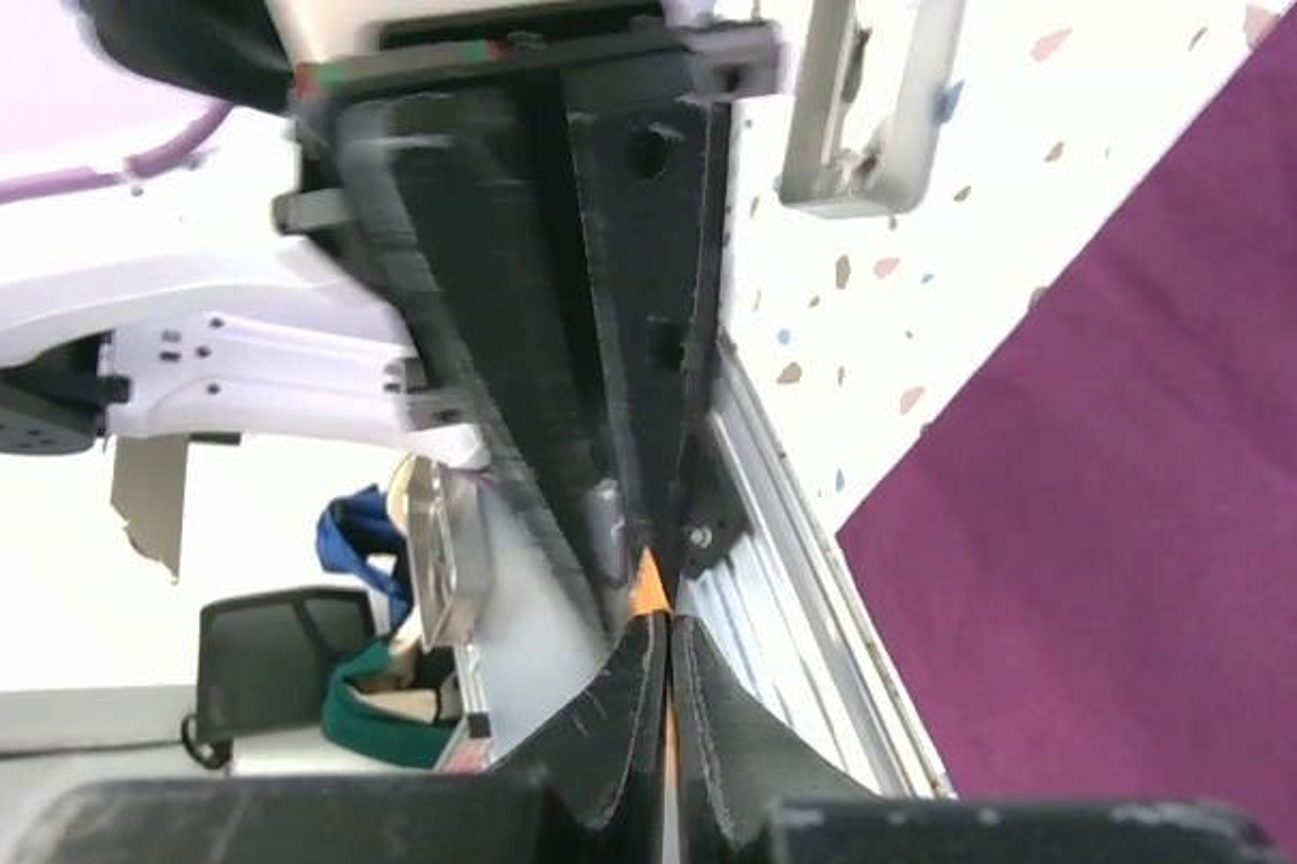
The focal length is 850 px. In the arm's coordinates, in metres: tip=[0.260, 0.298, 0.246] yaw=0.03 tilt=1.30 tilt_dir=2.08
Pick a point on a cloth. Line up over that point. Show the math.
Cloth: pixel (1098, 567)
Going straight down, the gripper lands at: (1288, 638)
Offset right in the picture ≈ -0.063 m
Offset up in the picture ≈ 0.029 m
Picture right, in the arm's axes = (cos(yaw), sin(yaw)) = (cos(0.03), sin(0.03)) = (1.000, 0.030)
Picture up, in the arm's axes = (-sin(yaw), cos(yaw)) = (-0.030, 1.000)
Move = offset right * picture right + offset up * picture up = -0.063 * (1.000, 0.030) + 0.029 * (-0.030, 1.000) = (-0.064, 0.027) m
New position = tip + move = (0.260, 0.298) + (-0.064, 0.027) = (0.196, 0.325) m
Distance to move = sqrt((-0.064)^2 + 0.027^2) = 0.069 m
Lined up before the move (within 0.02 m)? 0.069 >= 0.02, so no
